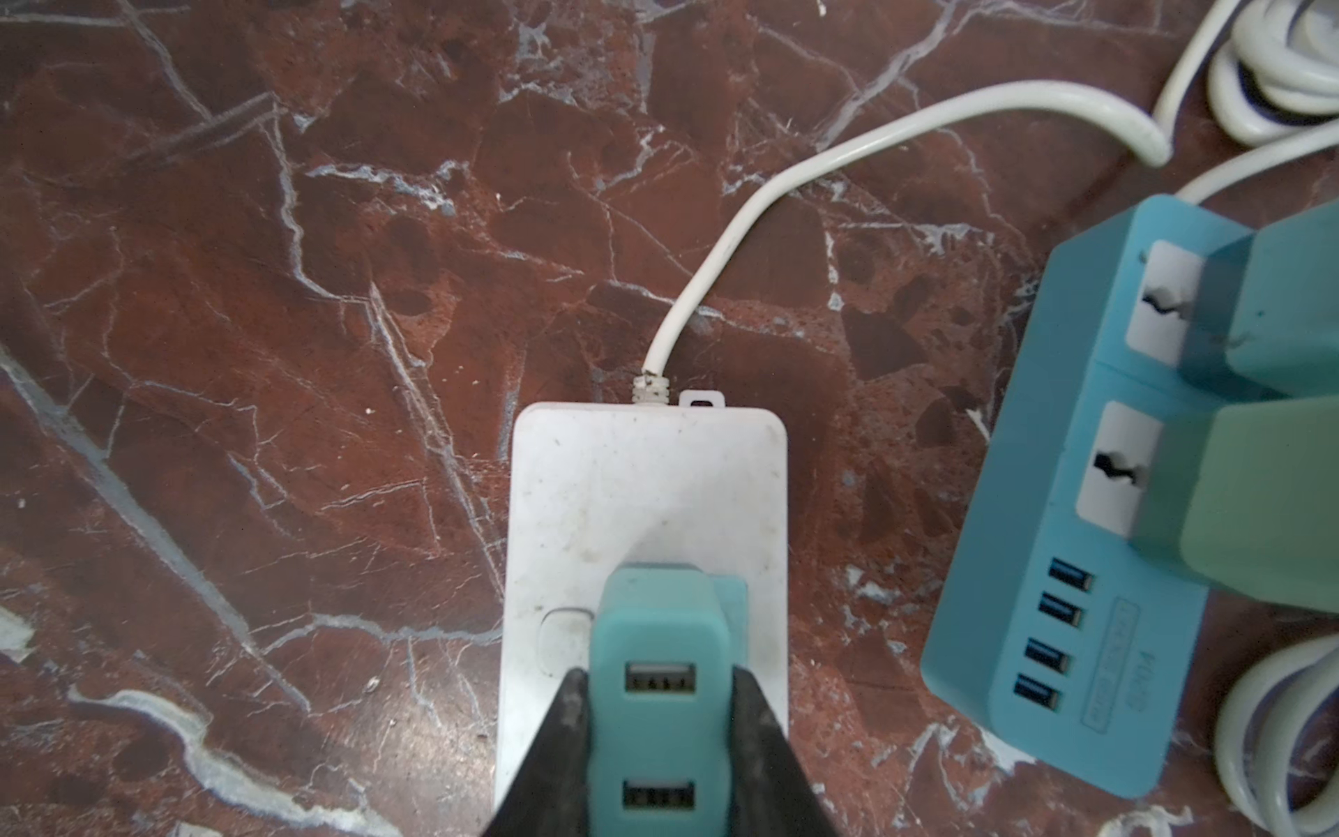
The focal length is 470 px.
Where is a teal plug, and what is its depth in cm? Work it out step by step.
Location: (671, 620)
Edge pixels: (589, 700), (730, 702)
Apparent size = sqrt((730 - 589)^2 + (702 - 700)^2) = 141 px
Actual size: about 2.4 cm
Depth = focal length * actual size / apparent size = 470 * 2.4 / 141 = 8.0 cm
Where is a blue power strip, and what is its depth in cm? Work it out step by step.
Location: (1062, 632)
Edge pixels: (1030, 753), (1193, 206)
Apparent size = sqrt((1193 - 1030)^2 + (753 - 206)^2) = 571 px
Actual size: about 15.7 cm
Depth = focal length * actual size / apparent size = 470 * 15.7 / 571 = 12.9 cm
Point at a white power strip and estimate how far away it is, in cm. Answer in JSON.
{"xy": [634, 483], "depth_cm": 13.2}
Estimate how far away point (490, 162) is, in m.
0.175
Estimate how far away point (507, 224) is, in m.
0.172
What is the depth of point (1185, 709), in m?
0.157
